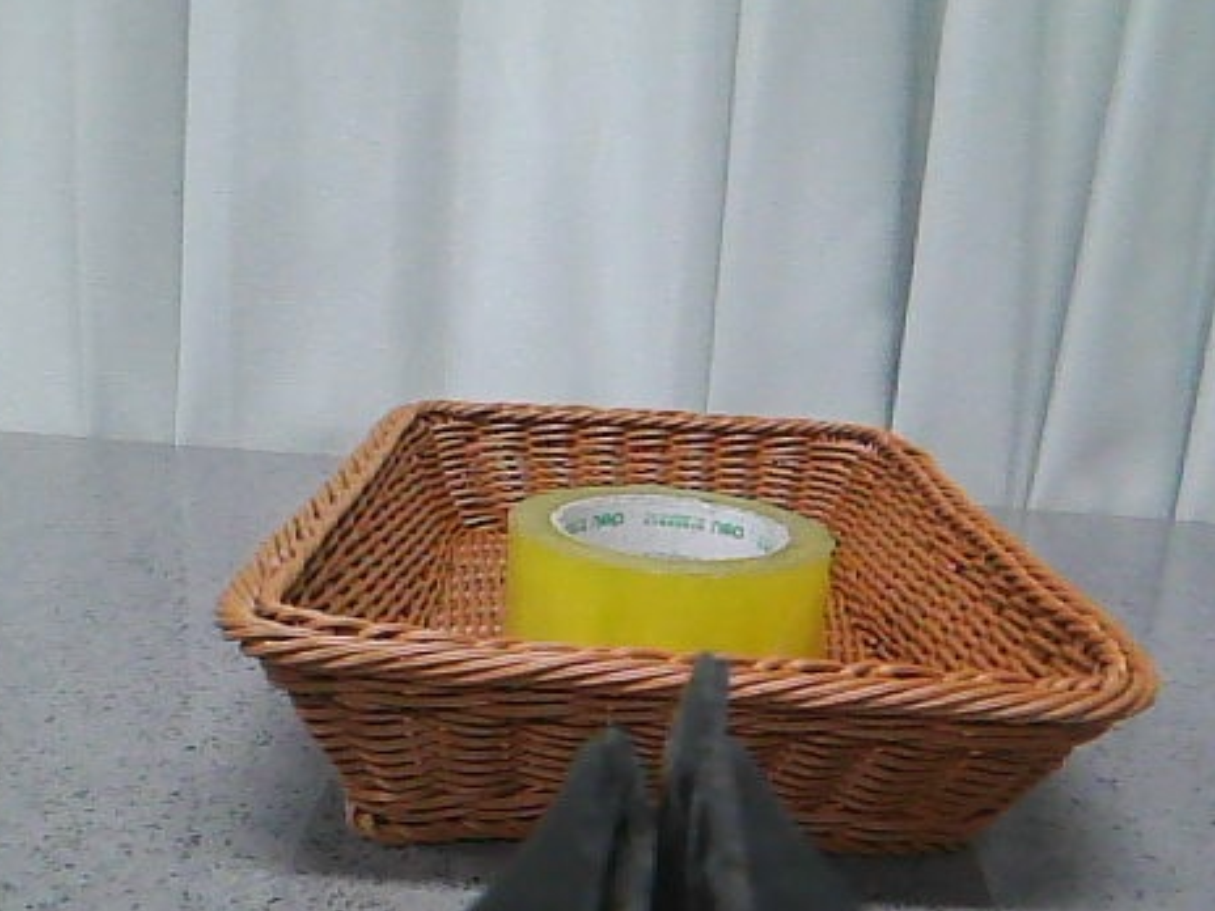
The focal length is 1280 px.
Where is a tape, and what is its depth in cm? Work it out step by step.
Position in the image: (669, 566)
Edge pixels: (509, 558), (827, 580)
Span in the image = sqrt((827 - 509)^2 + (580 - 558)^2) = 319 px
Actual span: about 10.3 cm
Distance = focal length * actual span / span in the image = 1280 * 10.3 / 319 = 41.3 cm
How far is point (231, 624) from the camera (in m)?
0.306
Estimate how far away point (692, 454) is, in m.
0.622
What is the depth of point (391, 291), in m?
0.764
